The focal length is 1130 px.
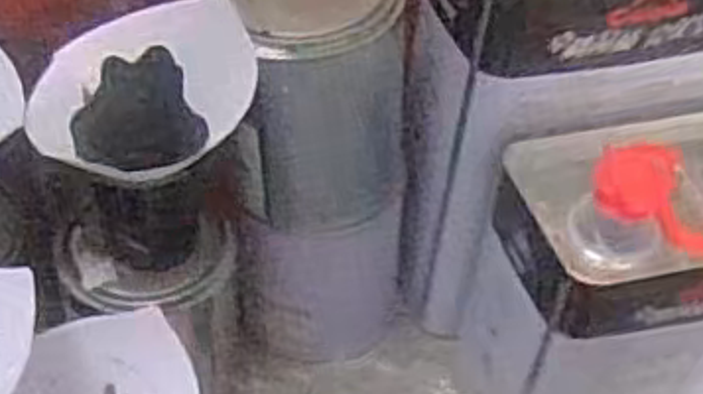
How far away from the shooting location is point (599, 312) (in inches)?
23.52

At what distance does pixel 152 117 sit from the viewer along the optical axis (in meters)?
0.616

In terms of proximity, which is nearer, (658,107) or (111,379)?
(111,379)

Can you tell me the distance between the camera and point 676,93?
0.687 meters

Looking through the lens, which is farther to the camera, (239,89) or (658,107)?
(658,107)

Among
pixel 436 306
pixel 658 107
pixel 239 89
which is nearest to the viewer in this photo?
pixel 239 89

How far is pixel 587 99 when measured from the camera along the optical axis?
2.183ft

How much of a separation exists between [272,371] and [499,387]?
0.471ft

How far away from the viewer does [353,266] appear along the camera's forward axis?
72.4 centimetres

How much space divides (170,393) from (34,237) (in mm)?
119

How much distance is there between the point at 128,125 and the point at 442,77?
0.189 metres

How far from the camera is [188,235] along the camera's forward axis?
0.643 meters

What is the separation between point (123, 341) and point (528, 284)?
224mm

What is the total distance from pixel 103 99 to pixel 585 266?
0.268m

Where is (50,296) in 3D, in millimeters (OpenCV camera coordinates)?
(-172, 57, 632)

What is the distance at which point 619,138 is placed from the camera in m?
0.684

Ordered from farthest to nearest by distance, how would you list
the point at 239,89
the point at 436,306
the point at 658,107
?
the point at 436,306
the point at 658,107
the point at 239,89

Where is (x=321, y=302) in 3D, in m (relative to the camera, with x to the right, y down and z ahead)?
(-0.020, 0.068, 0.728)

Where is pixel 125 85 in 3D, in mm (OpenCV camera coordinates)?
(-124, -61, 612)

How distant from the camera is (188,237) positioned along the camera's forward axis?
0.644 metres

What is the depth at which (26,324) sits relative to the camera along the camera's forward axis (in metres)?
0.550

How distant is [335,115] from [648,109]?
0.604 ft
